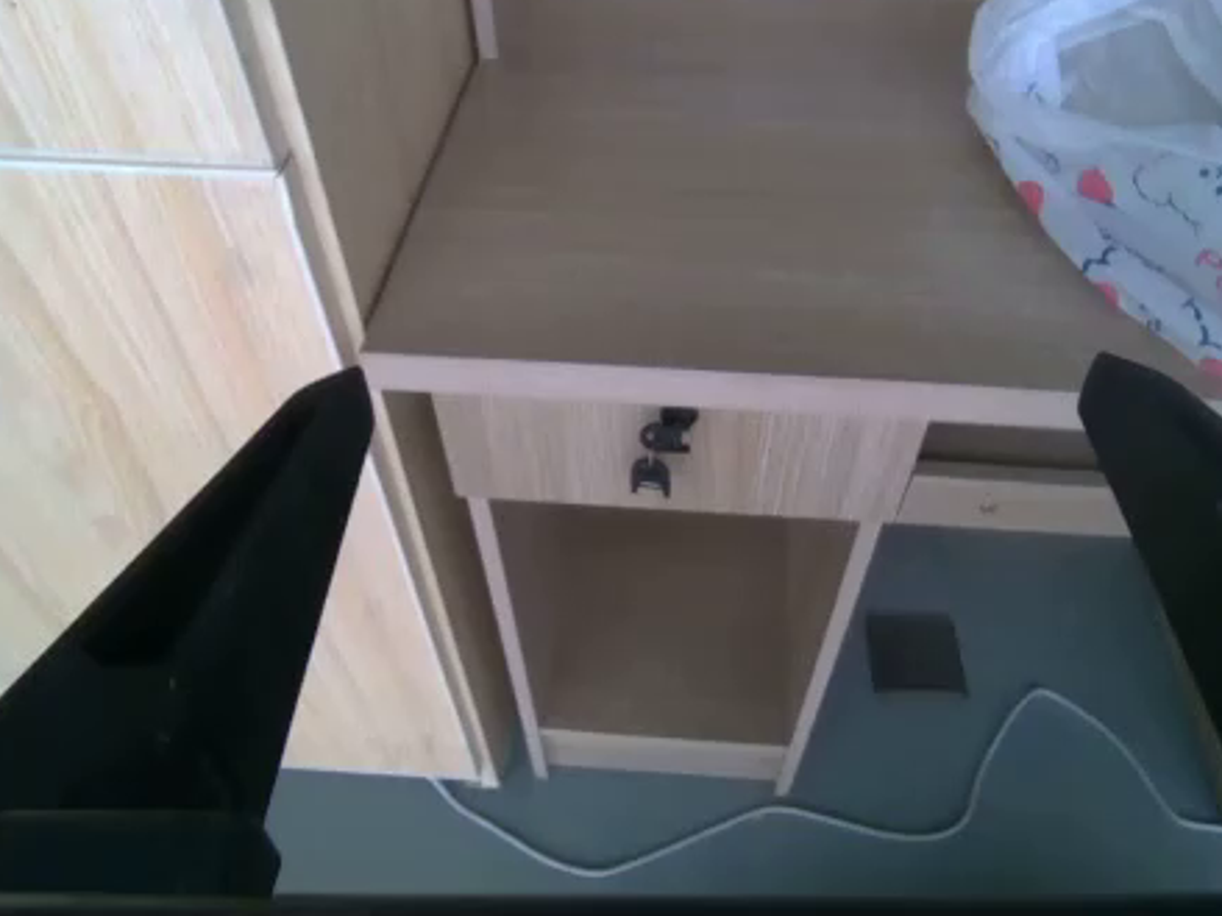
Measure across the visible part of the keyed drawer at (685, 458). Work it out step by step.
Actual span: about 28.7 cm
Opposite edges: (446, 445), (908, 471)
Apparent span = sqrt((908 - 446)^2 + (471 - 445)^2) = 463 px
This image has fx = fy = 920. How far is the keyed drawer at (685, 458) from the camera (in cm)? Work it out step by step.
Distance = focal length * actual span / apparent span = 920 * 28.7 / 463 = 57.0 cm
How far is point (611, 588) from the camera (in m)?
1.05
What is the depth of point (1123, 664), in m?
1.11
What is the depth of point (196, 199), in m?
0.43
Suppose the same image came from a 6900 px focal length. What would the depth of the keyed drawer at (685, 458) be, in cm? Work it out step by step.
Distance = focal length * actual span / apparent span = 6900 * 28.7 / 463 = 427.7 cm
